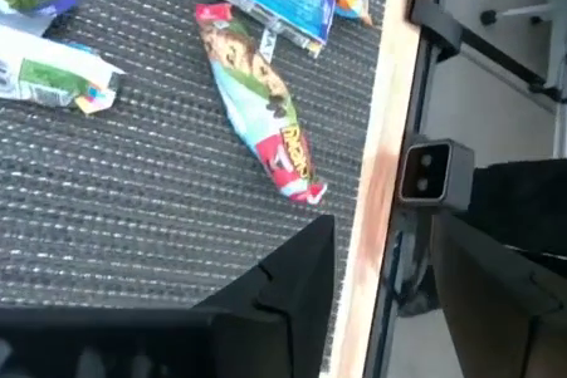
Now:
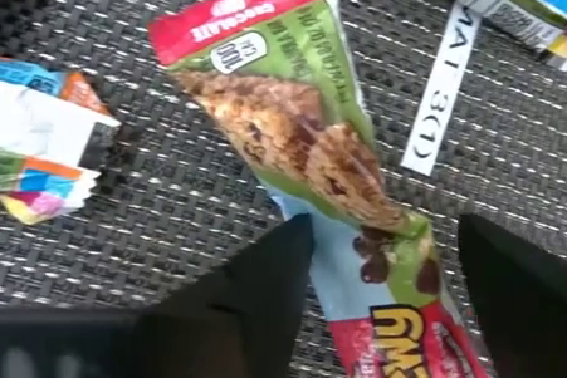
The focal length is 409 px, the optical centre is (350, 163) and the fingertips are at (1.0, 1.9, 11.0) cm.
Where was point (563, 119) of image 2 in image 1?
[317, 78]
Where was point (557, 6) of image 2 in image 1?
[305, 29]
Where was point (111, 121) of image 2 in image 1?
[119, 71]
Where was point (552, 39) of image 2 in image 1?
[306, 43]
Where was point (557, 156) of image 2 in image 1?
[316, 94]
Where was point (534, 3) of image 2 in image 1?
[296, 28]
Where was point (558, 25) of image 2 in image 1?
[307, 37]
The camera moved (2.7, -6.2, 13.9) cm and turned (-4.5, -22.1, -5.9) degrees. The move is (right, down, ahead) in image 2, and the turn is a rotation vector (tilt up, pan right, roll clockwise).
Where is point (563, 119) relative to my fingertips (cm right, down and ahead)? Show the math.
In image 1: (317, 78)
Lens distortion: small
With the camera's turn undone = (317, 78) rotated by (4.5, 22.1, 5.9) degrees = (491, 44)
Parallax in y = 44 - 119 = -75 px
Pixels from centre = 44 - 163 = -119 px
Depth = (focal length * move down - pixels from centre * move ahead) / parallax = (409 * (-6.2) - (-119) * 13.9) / (-75) = (-2535.8 - (-1654.1)) / (-75) = -881.7 / (-75) = 11.8 cm
Right of the camera = (x - centre x) * depth / focal length = (563 - 350) * 11.8 / 409 = 6.1 cm
Down from the camera = (y - centre y) * depth / focal length = (119 - 163) * 11.8 / 409 = -1.3 cm
Offset = (right, down, depth) - fingertips = (6.1, -1.3, 11.8) - (1.0, 1.9, 11.0) = (5.1, -3.2, 0.8) cm
Would closing now pinch that exact spot? no
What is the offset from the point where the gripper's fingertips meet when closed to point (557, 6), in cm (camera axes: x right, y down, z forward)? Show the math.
In image 1: (305, 29)
Lens distortion: small
With the camera's turn undone = (305, 29) rotated by (4.5, 22.1, 5.9) degrees = (484, -10)
Parallax in x = 484 - 557 = -73 px
Pixels from centre = 484 - 350 = 134 px
Depth = (focal length * move right - pixels from centre * move ahead) / parallax = (409 * 2.7 - 134 * 13.9) / (-73) = (1104.3 - 1862.6) / (-73) = -758.3 / (-73) = 10.4 cm
Right of the camera = (x - centre x) * depth / focal length = (557 - 350) * 10.4 / 409 = 5.3 cm
Down from the camera = (y - centre y) * depth / focal length = (6 - 163) * 10.4 / 409 = -4.0 cm
Offset = (right, down, depth) - fingertips = (5.3, -4.0, 10.4) - (1.0, 1.9, 11.0) = (4.3, -5.9, -0.6) cm
Would closing now pinch that exact spot? no
